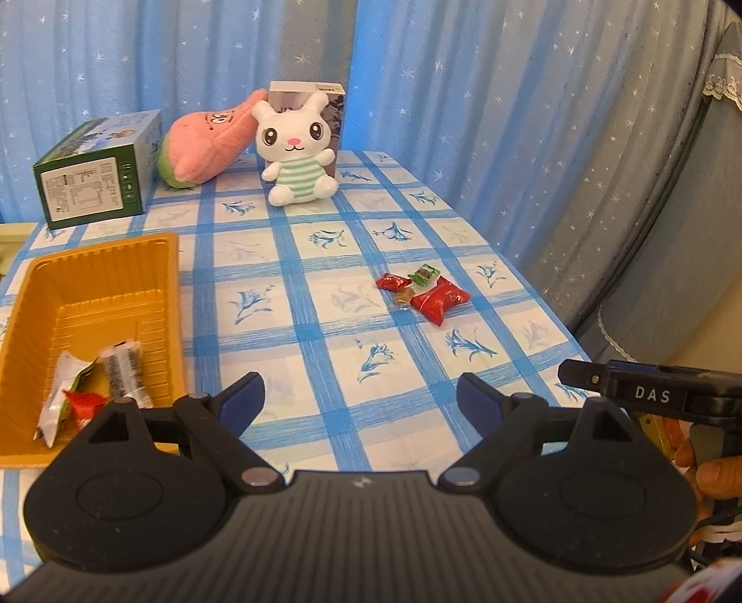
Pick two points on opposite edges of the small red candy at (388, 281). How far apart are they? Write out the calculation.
True span ≈ 3.9 cm
Opposite edges: (377, 278), (406, 287)
Span in pixels = √((406 − 377)² + (287 − 278)²) = 30 px
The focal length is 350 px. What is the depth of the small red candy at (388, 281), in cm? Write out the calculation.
Depth = focal length × true span ÷ span in pixels = 350 × 3.9 ÷ 30 = 45.5 cm
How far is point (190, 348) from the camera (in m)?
0.333
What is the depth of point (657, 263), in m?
0.841
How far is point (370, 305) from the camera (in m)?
0.424
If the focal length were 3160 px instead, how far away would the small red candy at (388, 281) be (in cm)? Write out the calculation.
Depth = focal length × true span ÷ span in pixels = 3160 × 3.9 ÷ 30 = 410.8 cm
